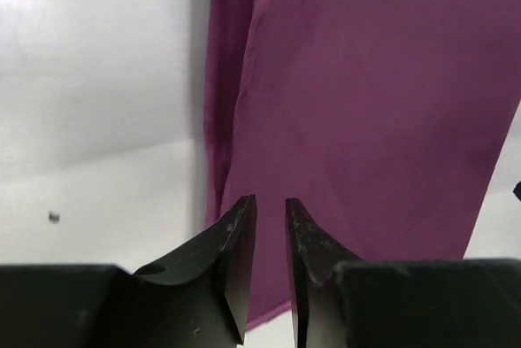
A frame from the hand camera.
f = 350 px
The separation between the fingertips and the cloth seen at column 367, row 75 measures 10 cm.
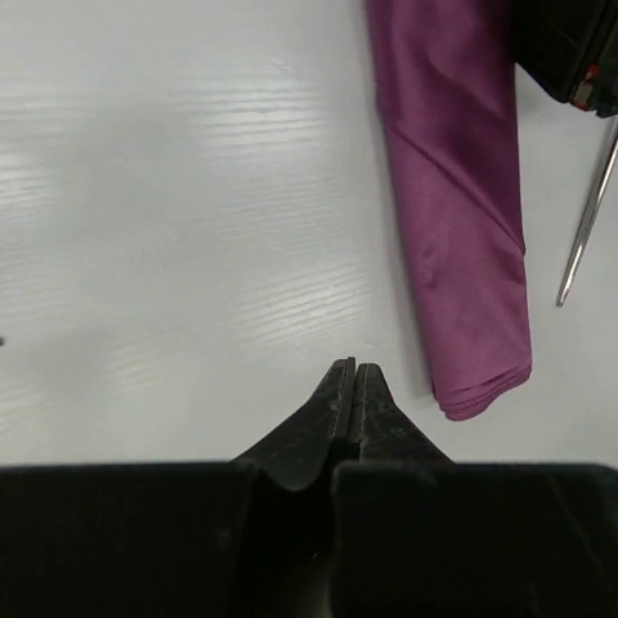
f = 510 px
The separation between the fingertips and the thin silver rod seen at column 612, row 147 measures 30 cm.
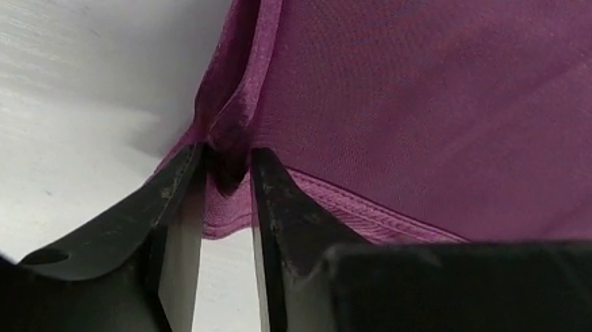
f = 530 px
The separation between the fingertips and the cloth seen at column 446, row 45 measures 7 cm.
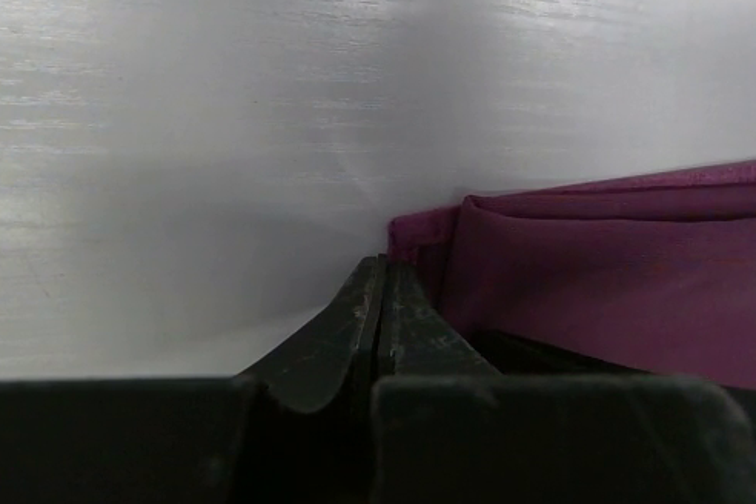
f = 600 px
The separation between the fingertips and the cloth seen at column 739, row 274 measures 13 cm.
